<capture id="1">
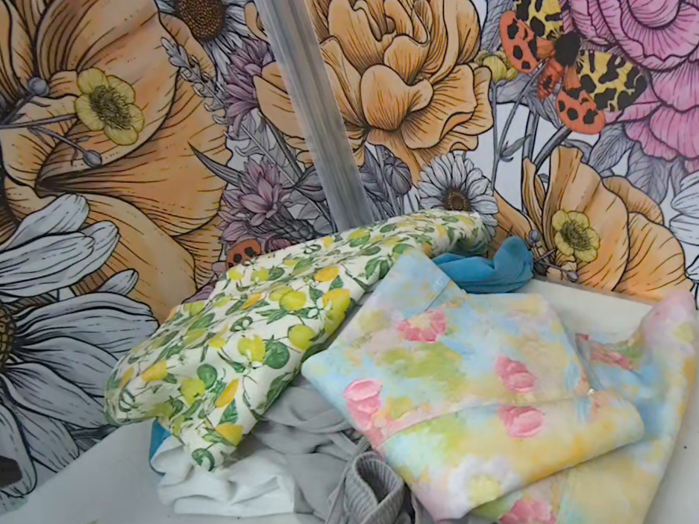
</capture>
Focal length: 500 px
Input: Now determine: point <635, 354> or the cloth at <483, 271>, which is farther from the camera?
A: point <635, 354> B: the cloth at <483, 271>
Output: B
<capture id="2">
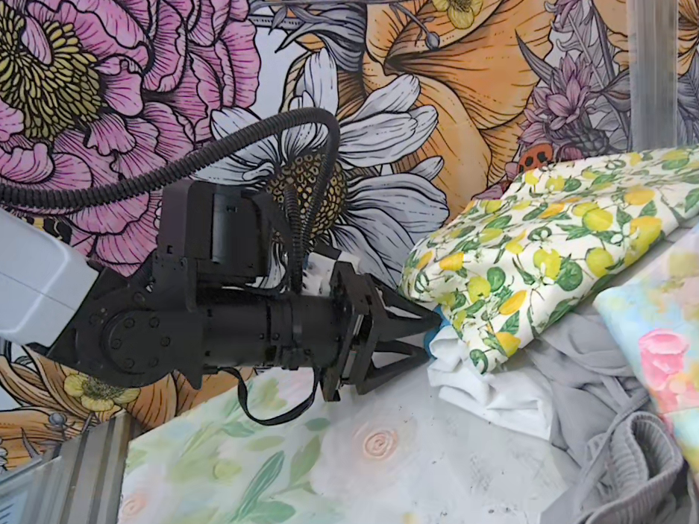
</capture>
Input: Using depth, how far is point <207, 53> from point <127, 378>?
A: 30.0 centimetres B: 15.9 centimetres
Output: A
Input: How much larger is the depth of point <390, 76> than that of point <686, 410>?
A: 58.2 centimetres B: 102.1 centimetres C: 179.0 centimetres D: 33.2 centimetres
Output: D
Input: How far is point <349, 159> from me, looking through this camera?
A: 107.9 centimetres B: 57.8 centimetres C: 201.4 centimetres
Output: B
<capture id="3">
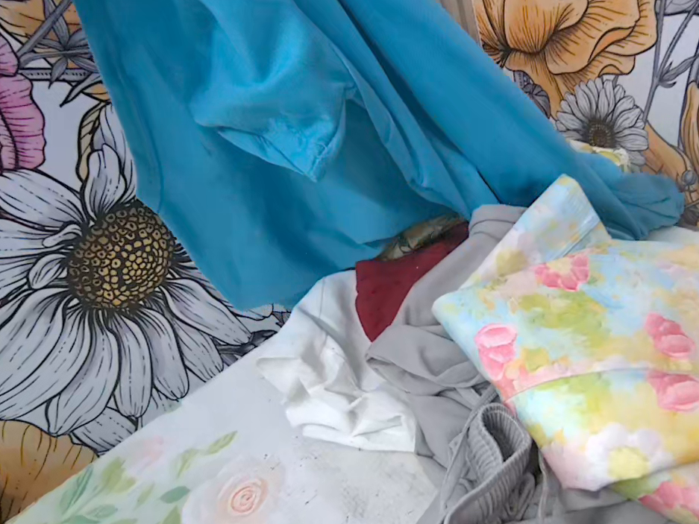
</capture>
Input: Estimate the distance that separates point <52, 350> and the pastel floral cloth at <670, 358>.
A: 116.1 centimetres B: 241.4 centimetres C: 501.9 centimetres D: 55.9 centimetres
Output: D
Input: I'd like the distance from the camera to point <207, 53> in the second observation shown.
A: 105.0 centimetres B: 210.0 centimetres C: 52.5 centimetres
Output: C
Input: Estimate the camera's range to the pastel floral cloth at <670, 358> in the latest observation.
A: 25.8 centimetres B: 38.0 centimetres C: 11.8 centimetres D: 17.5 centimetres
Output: A
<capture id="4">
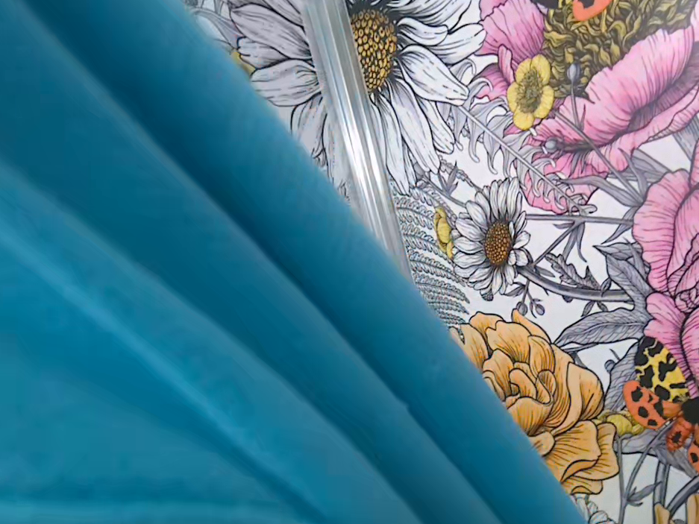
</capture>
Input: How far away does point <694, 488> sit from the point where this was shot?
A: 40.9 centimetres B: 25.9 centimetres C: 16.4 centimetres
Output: A
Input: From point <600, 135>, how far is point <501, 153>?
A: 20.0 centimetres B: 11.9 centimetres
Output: B
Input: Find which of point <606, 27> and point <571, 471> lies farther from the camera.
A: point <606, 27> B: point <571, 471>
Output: B
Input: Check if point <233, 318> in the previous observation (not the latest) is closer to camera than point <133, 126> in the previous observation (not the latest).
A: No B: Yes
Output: A
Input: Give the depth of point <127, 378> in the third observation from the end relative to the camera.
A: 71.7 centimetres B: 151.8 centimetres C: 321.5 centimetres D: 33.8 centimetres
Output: D
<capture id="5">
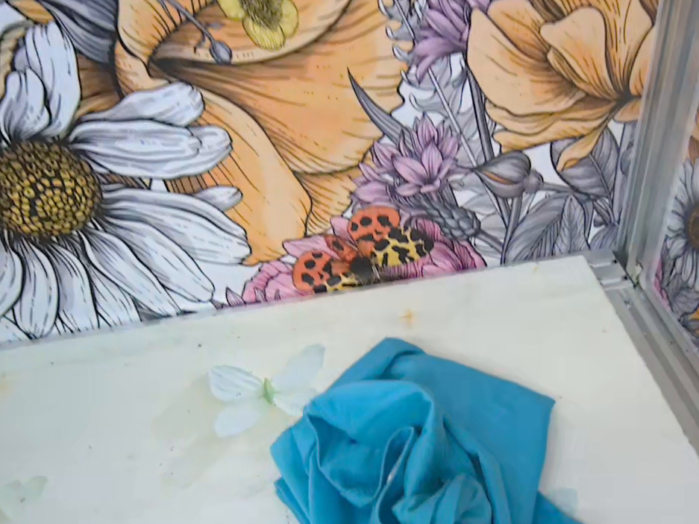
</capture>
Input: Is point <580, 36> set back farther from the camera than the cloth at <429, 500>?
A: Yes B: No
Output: A
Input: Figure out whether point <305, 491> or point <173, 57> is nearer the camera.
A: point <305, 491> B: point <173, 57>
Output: A
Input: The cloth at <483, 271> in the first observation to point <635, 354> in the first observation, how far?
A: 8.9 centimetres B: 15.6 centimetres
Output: B
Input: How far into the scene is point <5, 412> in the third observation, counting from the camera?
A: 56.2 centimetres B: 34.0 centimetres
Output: A
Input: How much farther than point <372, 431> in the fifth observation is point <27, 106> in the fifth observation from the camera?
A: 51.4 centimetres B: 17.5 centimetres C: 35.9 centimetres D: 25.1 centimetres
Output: B
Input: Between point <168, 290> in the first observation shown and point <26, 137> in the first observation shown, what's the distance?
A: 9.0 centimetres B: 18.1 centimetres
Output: B
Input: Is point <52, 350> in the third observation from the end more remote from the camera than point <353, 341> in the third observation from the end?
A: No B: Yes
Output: B
